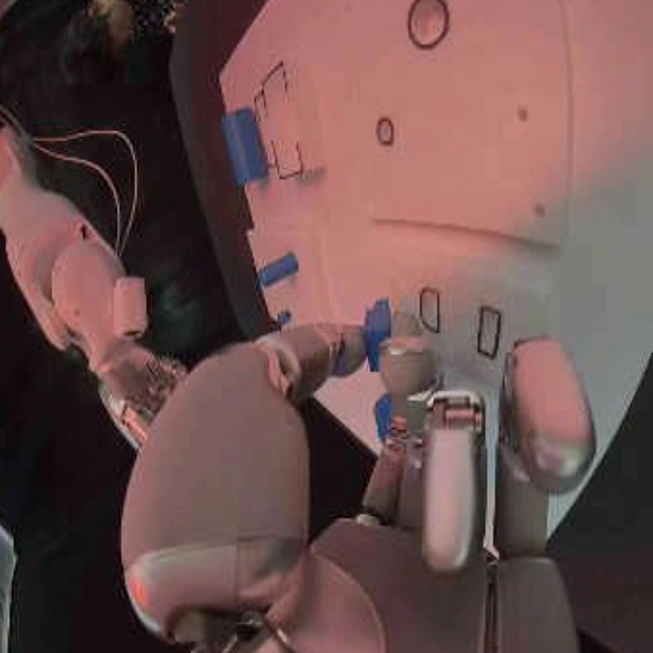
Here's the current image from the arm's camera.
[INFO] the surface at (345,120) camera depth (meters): 0.151
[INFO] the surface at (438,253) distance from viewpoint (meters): 0.134
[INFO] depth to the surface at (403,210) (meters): 0.139
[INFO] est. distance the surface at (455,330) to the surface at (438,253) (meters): 0.037
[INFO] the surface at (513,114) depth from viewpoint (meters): 0.075
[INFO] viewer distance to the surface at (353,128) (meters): 0.147
